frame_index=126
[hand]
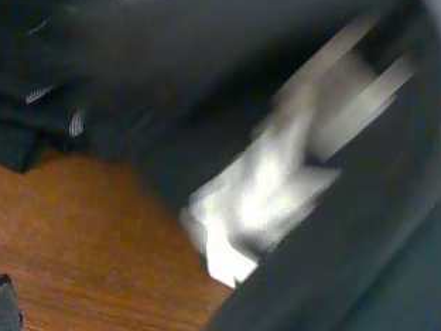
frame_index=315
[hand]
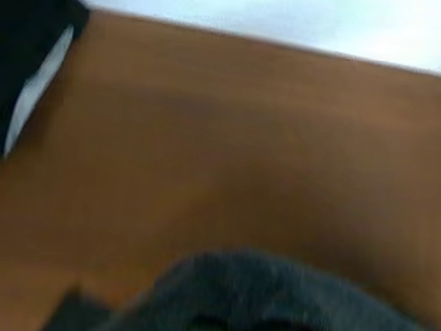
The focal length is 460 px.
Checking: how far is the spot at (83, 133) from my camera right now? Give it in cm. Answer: about 65.4 cm
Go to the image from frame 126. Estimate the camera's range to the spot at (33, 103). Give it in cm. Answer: about 36.3 cm
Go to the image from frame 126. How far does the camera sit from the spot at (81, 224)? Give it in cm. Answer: about 34.0 cm
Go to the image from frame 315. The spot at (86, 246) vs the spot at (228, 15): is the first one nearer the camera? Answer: yes
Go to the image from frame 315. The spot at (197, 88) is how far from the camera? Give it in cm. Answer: about 73.3 cm
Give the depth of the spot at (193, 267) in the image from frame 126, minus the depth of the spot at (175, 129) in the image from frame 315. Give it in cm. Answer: -35.5 cm
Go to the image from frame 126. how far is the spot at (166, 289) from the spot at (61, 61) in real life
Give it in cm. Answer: about 21.7 cm
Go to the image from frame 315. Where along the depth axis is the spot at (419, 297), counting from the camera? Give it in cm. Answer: about 64.6 cm
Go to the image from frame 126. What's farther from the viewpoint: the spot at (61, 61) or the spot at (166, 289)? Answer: the spot at (61, 61)
